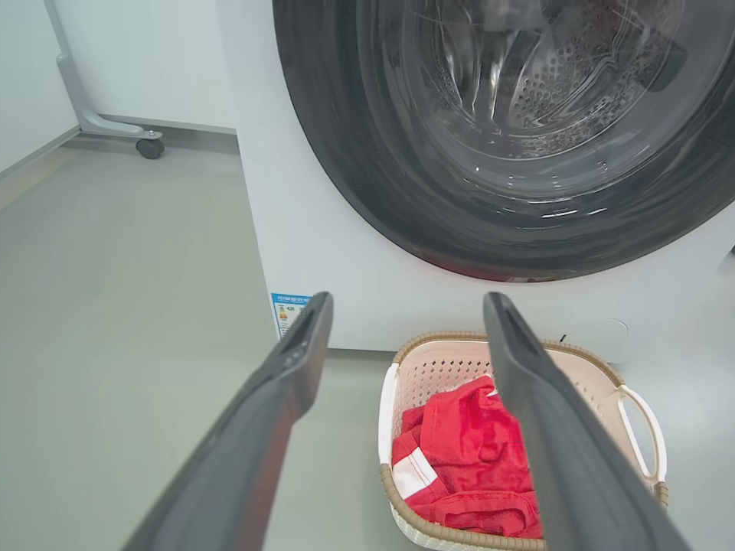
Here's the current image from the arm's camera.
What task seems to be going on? The gripper seems to be doing laundry, handling the red fabric in the basket by the washing machine.
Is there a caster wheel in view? Yes, there is a dark caster wheel on the floor at the left.
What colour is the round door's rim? The round door's rim is dark grey.
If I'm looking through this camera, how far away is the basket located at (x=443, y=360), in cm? 51.0 cm
